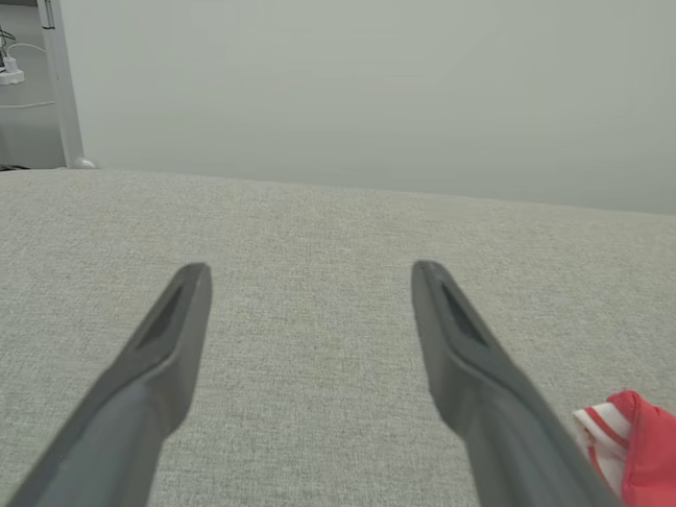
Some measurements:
### Could you tell me how far apart pixel <107, 411> and pixel <542, 118> really are?
(A) 0.703 m
(B) 0.438 m
A

### Depth-wise, which is further back, pixel <266, 283> or pixel <306, 119>?
(A) pixel <306, 119>
(B) pixel <266, 283>
A

### How much distance separates the camera from pixel <481, 288>?
(A) 0.350 m
(B) 0.664 m
A

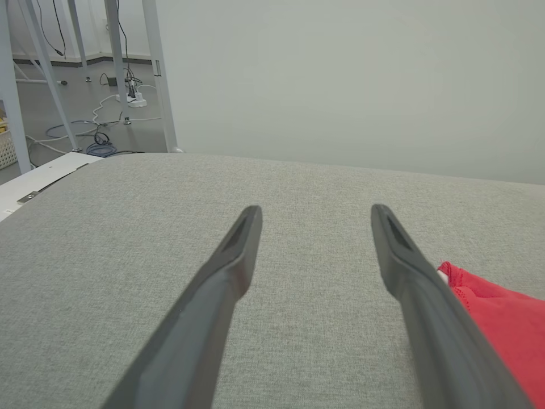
### Could you tell me how far apart pixel <324, 290> and pixel <266, 337> really are?
(A) 0.020 m
(B) 0.065 m
(C) 0.036 m
B

### Depth-wise, which is further back, pixel <508, 329> or pixel <346, 100>?
(A) pixel <346, 100>
(B) pixel <508, 329>
A

### How much distance separates the camera from pixel <437, 134>?
(A) 1.081 m
(B) 0.622 m
B

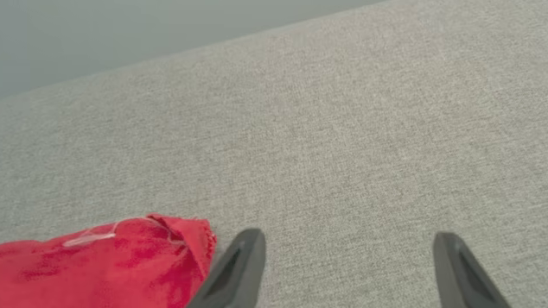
### Could you tell me how far apart pixel <415, 268> and pixel <289, 279> really are?
(A) 0.052 m
(B) 0.025 m
A

### Depth-wise, which is further back, pixel <478, 96> or pixel <280, 86>?
(A) pixel <280, 86>
(B) pixel <478, 96>
A

### How much distance separates the camera from pixel <415, 268>?
(A) 0.082 m
(B) 0.322 m
(C) 0.162 m
C

